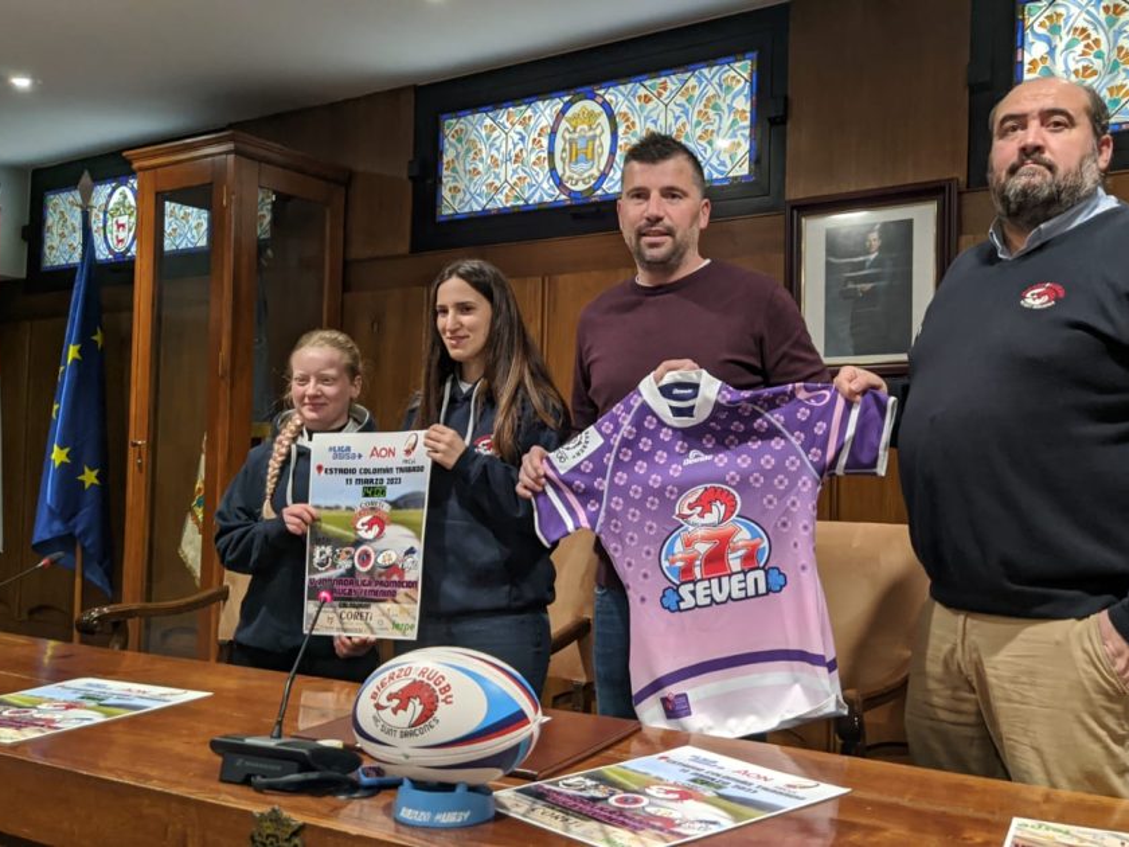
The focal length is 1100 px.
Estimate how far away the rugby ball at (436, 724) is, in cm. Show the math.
Edge pixels: (350, 717), (547, 717)
True size ≈ 20.9 cm
Apparent size = 547 - 350 = 197 px
Distance = focal length * true size / apparent size = 1100 * 20.9 / 197 = 116.7 cm
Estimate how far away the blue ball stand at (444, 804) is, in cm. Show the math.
Edge pixels: (392, 803), (496, 811)
True size ≈ 11.1 cm
Apparent size = sqrt((496 - 392)^2 + (811 - 803)^2) = 104 px
Distance = focal length * true size / apparent size = 1100 * 11.1 / 104 = 117.4 cm
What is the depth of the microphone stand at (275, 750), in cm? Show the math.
Edge pixels: (320, 592), (319, 792)
True size ≈ 24.0 cm
Apparent size = sqrt((320 - 319)^2 + (792 - 592)^2) = 200 px
Distance = focal length * true size / apparent size = 1100 * 24.0 / 200 = 132.0 cm
